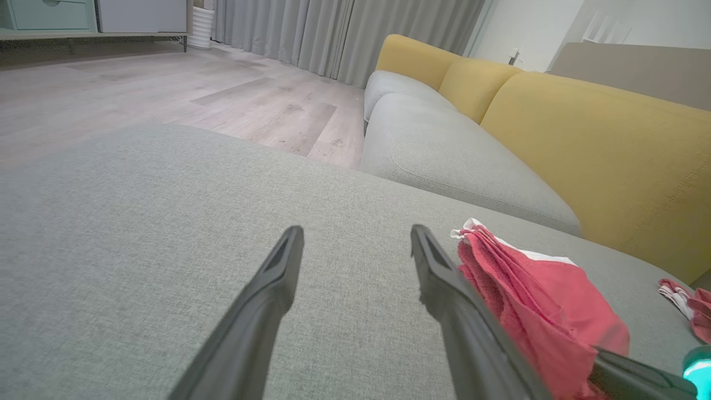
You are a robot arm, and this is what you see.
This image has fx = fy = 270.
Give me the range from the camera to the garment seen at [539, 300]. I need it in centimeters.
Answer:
19.0 cm
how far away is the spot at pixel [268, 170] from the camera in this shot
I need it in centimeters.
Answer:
35.5 cm
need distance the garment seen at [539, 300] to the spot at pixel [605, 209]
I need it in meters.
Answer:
0.726 m
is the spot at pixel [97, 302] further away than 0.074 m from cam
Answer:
yep
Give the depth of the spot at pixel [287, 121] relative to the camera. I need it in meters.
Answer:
1.631 m
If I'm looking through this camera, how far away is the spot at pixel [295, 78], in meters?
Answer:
2.787 m
